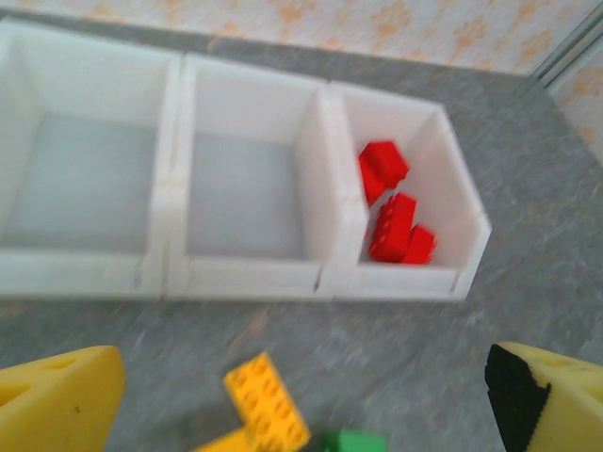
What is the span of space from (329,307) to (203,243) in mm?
114

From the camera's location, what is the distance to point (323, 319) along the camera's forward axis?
0.30 metres

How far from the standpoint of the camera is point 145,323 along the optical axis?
25.8 centimetres

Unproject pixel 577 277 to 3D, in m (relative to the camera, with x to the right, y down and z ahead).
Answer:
(0.314, 0.056, 0.411)

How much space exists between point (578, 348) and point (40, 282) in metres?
0.46

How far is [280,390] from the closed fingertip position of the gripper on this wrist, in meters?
0.17

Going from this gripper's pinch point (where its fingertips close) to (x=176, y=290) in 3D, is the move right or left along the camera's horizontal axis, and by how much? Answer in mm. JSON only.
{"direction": "left", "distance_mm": 80}

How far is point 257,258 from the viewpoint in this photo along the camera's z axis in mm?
304

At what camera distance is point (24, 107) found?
0.27m

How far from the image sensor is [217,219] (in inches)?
12.23

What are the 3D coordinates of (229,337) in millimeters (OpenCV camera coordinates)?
(-49, 81, 270)

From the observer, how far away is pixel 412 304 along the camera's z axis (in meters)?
0.33

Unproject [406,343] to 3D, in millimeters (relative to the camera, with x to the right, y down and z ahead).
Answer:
(92, 97, 309)

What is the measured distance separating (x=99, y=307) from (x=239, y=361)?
10.4 centimetres

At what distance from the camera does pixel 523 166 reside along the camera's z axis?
1.602 ft

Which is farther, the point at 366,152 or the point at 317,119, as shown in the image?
the point at 366,152

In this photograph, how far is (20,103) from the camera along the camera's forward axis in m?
0.27

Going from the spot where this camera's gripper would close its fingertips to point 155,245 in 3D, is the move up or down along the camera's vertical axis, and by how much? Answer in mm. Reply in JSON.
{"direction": "up", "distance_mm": 23}

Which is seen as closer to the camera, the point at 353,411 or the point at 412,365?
the point at 353,411

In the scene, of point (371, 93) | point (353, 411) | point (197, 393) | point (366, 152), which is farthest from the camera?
point (366, 152)

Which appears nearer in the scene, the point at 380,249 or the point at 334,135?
the point at 334,135

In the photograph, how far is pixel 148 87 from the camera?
0.30 meters

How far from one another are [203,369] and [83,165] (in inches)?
7.49

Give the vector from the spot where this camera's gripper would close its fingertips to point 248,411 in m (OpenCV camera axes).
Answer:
(-0.033, 0.086, 0.147)

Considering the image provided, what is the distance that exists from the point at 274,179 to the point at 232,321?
0.14 m

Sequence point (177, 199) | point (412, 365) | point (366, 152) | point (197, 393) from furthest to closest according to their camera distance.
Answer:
point (366, 152) > point (412, 365) > point (197, 393) > point (177, 199)

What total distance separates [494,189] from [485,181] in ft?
0.05
